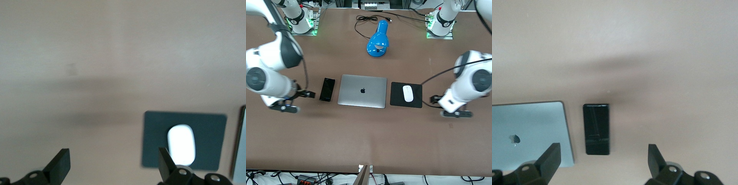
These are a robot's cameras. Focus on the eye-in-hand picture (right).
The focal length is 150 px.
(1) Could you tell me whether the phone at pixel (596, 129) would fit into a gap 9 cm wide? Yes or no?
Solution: Yes
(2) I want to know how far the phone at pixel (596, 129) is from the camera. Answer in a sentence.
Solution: It's roughly 41.6 cm from the lens.
